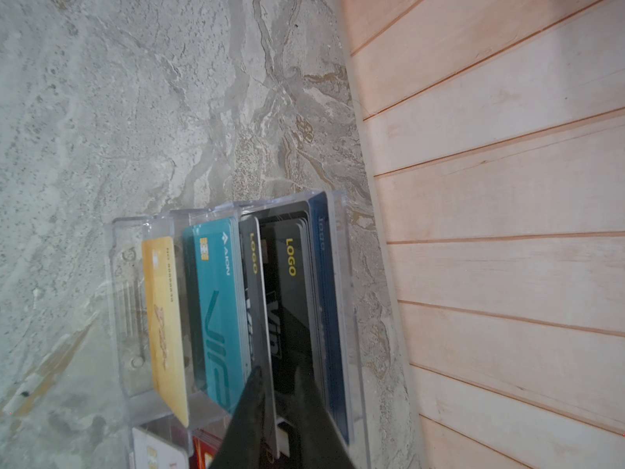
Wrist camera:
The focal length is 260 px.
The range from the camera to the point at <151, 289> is 141 mm.
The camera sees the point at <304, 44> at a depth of 246 mm.
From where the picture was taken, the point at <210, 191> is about 184 mm away.
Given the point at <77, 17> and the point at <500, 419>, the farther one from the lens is the point at <500, 419>.
